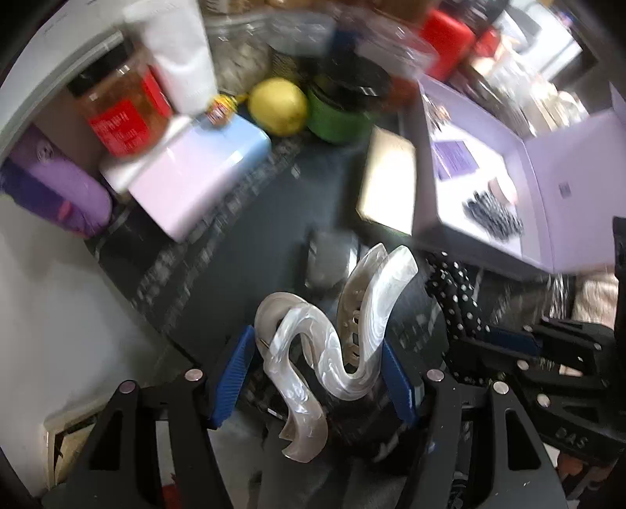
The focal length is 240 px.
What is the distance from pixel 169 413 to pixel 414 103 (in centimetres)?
32.1

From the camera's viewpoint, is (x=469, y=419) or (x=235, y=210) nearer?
(x=469, y=419)

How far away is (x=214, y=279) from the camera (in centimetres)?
18.4

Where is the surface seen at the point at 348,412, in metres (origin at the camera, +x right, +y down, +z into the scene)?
(0.032, 0.128, 0.180)

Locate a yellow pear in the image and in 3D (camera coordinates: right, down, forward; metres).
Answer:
(278, 106), at (-0.029, -0.137, 0.174)

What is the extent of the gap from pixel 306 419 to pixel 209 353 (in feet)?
0.364

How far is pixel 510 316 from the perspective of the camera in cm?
23.0

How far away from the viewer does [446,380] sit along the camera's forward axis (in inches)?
2.78

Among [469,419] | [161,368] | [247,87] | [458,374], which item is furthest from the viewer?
[161,368]

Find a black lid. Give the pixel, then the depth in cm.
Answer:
(362, 80), 15.5 cm

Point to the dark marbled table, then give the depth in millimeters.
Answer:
(243, 235), 194 millimeters

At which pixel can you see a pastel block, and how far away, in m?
[200, 176], 0.165 m

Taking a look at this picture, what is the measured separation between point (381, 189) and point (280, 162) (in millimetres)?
99

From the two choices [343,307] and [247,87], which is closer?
[343,307]

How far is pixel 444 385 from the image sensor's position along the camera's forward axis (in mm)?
68

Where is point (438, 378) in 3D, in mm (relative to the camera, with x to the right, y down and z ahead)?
(47, 42, 73)

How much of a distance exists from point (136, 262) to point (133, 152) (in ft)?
0.322

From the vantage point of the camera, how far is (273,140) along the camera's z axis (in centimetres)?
21.6

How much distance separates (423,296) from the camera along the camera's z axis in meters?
0.211

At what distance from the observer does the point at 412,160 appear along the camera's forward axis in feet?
0.636

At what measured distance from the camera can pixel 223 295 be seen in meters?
0.182
